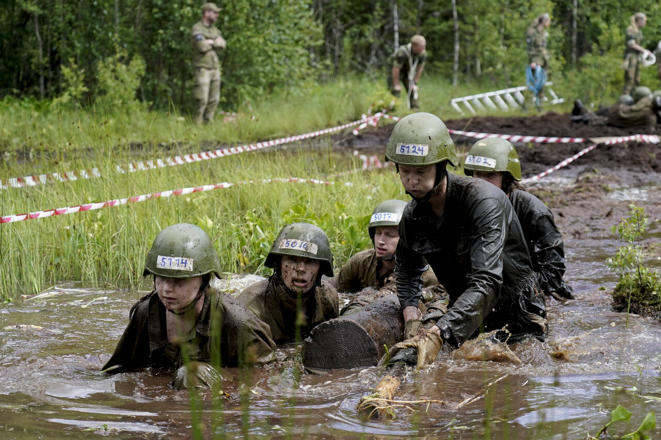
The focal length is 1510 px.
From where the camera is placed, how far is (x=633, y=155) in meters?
28.6

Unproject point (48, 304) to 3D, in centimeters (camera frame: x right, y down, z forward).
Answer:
(-251, 75, 1340)

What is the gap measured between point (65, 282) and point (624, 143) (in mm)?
18237

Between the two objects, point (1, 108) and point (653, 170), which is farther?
point (1, 108)

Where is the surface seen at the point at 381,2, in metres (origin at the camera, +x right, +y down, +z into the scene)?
(2.41, -10.29, 71.31)

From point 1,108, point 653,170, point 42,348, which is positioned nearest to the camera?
point 42,348

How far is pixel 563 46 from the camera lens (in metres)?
72.6

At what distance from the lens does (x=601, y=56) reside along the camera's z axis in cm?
5481

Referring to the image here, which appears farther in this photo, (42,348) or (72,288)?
(72,288)

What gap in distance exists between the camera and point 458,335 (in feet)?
27.7

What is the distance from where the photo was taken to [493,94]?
50.8 meters

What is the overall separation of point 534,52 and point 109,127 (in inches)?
1045

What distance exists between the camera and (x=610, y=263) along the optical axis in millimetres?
12422

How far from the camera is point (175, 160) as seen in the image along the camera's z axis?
18484 mm

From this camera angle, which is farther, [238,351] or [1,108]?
[1,108]

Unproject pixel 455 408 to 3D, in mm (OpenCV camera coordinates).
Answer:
(678, 1020, 8156)

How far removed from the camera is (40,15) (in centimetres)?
4312

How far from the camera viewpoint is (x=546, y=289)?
12469mm

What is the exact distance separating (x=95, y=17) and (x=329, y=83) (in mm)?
9796

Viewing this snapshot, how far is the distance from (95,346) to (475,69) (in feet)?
210

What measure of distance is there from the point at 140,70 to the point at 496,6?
2360 cm

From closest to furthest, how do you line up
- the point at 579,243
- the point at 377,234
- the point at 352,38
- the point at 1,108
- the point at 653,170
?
the point at 377,234, the point at 579,243, the point at 653,170, the point at 1,108, the point at 352,38

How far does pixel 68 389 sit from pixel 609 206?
538 inches
